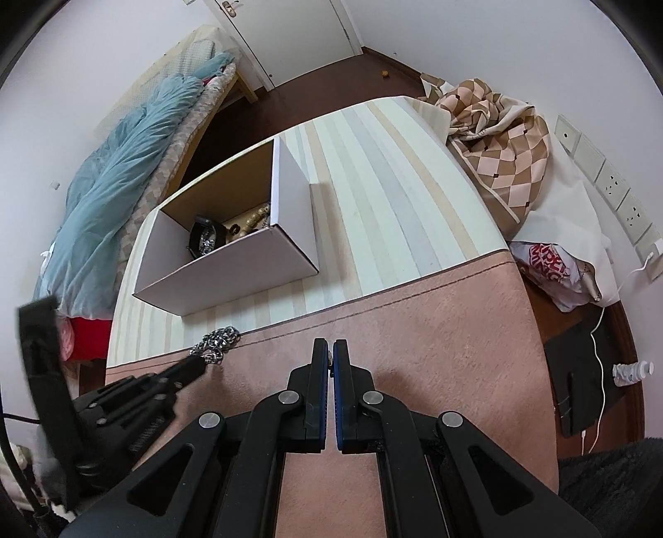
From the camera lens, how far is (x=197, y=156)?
1631 mm

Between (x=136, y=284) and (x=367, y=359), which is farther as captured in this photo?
(x=136, y=284)

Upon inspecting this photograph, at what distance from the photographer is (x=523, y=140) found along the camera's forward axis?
40.4 cm

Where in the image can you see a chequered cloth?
(502, 145)

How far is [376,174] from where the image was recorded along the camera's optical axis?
0.239 meters

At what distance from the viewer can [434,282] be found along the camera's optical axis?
0.174 meters

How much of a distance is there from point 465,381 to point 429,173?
18.6 centimetres

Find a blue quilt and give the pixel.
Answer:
(120, 174)

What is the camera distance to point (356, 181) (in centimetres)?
24.4

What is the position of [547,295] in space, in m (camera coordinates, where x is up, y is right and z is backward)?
(-0.035, 0.551, -0.469)

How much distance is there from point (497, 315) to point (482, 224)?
0.076m

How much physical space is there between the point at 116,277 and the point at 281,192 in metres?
0.490

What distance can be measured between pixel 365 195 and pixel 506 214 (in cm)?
42.6

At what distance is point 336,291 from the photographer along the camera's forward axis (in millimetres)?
201

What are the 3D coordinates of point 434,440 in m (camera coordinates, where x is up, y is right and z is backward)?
(-0.048, 0.032, -0.061)

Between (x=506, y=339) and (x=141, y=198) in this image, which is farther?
(x=141, y=198)

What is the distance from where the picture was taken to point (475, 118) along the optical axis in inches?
18.71

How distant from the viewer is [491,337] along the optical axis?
143 millimetres

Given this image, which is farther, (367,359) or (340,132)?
(340,132)
